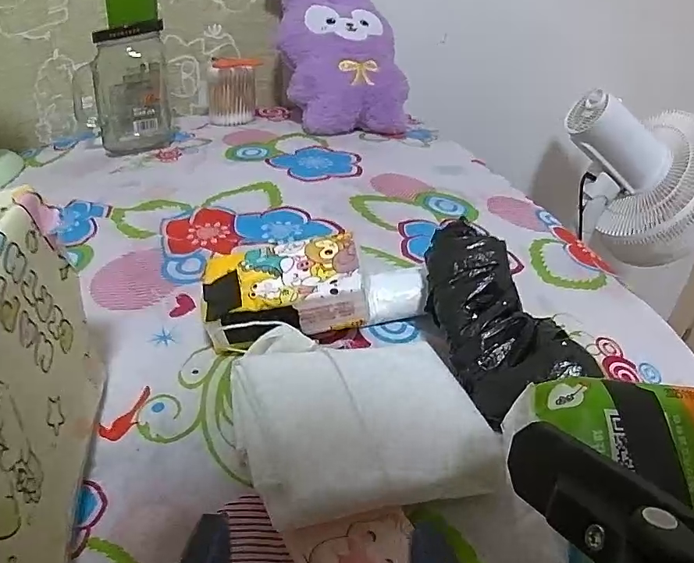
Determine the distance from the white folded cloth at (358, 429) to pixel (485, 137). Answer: 0.690 metres
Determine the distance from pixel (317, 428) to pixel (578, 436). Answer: 0.077 metres
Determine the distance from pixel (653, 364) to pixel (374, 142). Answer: 0.348 metres
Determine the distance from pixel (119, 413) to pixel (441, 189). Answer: 0.308 metres
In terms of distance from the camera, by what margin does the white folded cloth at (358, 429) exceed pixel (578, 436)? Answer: 0.041 metres
